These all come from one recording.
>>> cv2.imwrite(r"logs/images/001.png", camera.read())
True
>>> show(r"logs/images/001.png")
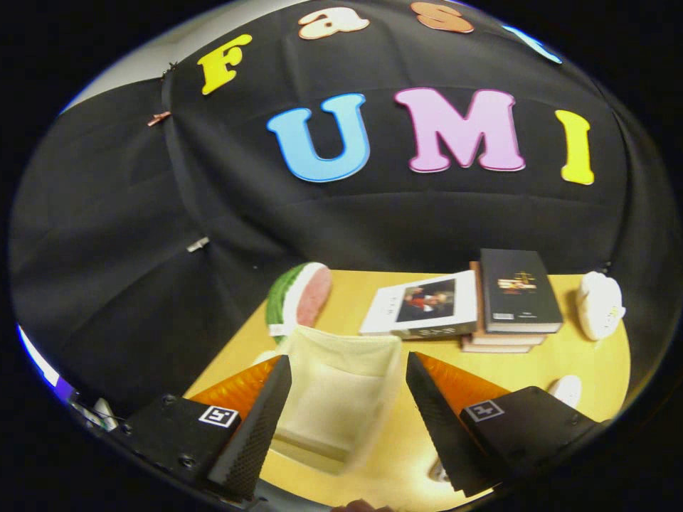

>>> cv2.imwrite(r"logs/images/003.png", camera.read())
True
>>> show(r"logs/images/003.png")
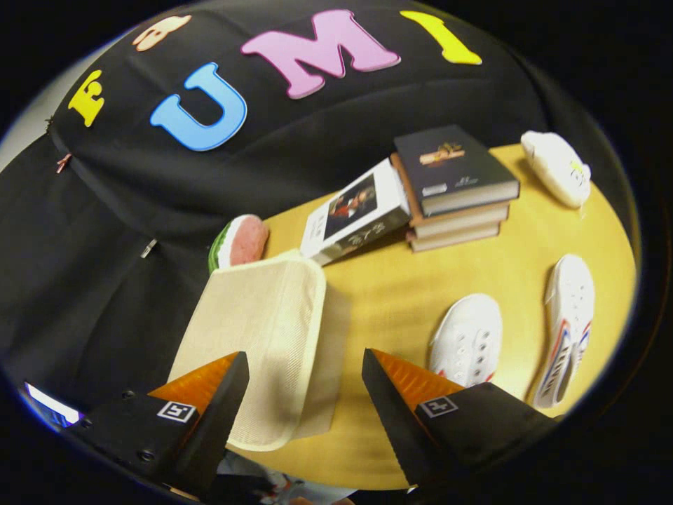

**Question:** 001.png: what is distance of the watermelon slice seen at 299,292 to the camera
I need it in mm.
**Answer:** approx. 591 mm

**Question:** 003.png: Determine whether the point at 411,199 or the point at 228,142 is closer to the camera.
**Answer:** the point at 411,199

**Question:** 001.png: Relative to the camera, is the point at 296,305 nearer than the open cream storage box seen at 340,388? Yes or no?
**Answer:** no

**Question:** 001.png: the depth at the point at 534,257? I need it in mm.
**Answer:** approx. 462 mm

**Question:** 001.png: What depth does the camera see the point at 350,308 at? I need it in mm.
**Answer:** approx. 655 mm

